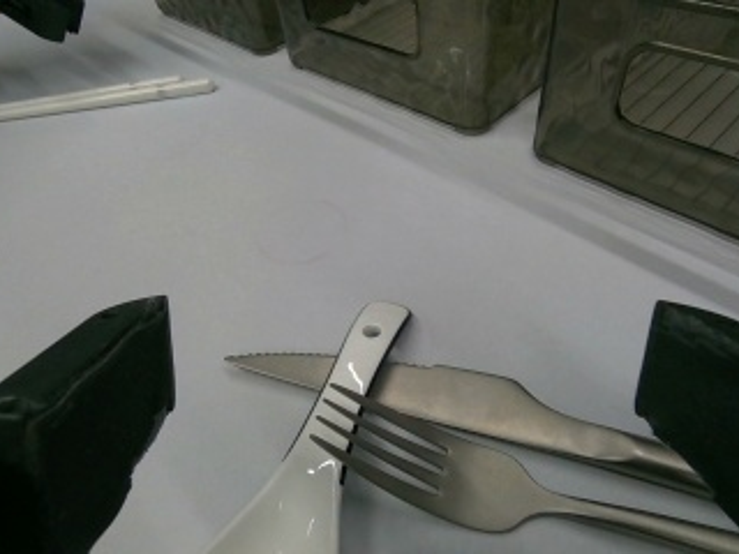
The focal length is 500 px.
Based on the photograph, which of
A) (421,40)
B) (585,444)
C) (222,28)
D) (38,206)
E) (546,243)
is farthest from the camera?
(222,28)

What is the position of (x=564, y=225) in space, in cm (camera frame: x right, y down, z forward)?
(7.7, -2.1, 20.2)

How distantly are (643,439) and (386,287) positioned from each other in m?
0.10

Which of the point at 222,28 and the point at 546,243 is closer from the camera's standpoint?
the point at 546,243

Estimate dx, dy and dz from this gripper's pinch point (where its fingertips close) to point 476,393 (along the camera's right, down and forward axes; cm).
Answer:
(2.8, 3.0, 4.5)

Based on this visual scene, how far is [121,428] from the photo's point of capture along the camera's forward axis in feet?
0.23

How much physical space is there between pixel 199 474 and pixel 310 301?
0.07 m

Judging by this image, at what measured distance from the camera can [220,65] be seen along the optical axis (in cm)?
33.4

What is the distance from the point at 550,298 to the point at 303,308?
90 millimetres

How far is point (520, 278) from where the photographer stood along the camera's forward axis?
187 mm

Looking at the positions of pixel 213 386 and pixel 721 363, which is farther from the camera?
pixel 213 386

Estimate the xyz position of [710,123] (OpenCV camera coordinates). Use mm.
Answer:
(155, -70, 233)

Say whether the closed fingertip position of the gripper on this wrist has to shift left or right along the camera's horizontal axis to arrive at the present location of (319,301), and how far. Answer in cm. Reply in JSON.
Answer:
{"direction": "left", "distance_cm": 2.4}

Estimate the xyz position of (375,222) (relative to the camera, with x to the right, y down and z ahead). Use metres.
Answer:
(0.002, -0.023, 0.216)

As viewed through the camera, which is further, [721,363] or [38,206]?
[38,206]

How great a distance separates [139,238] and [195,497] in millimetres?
128

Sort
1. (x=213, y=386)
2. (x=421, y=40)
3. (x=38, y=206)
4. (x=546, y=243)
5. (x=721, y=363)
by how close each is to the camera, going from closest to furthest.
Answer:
(x=721, y=363) → (x=213, y=386) → (x=546, y=243) → (x=421, y=40) → (x=38, y=206)

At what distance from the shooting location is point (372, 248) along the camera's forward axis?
20.6 centimetres

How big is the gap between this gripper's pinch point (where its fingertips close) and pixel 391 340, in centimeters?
5.2

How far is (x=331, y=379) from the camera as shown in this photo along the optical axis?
0.15 metres

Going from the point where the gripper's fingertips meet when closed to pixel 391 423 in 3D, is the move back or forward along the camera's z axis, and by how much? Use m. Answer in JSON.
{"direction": "forward", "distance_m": 0.040}

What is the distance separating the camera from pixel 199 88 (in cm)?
31.4

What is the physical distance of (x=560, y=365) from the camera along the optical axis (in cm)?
16.2

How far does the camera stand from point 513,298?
0.18 metres

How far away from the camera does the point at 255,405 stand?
0.543 ft

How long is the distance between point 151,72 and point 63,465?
347 mm

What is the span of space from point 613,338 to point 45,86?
1.296 feet
